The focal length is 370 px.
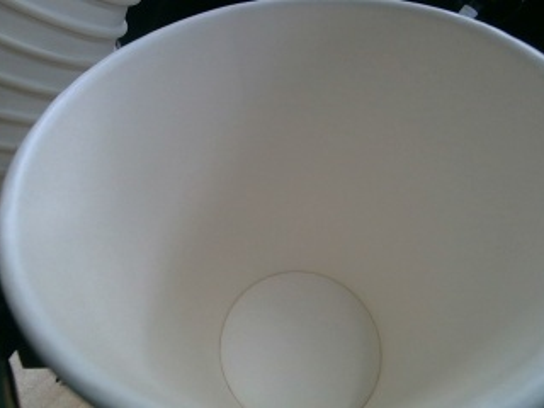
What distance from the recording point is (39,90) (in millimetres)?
140

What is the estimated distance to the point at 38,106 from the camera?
145 millimetres

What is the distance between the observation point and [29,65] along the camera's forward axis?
5.24 inches

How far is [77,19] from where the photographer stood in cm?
13.5

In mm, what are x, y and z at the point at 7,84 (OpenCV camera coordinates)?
(-99, -45, 131)

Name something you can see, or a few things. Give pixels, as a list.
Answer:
- cup (301, 211)

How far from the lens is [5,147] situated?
0.15m

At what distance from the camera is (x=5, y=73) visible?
0.13m

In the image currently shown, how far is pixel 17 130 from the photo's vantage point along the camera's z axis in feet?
0.48

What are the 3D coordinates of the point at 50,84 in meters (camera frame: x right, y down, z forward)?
(-0.089, -0.048, 0.143)

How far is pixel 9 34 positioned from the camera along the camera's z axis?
0.405 ft
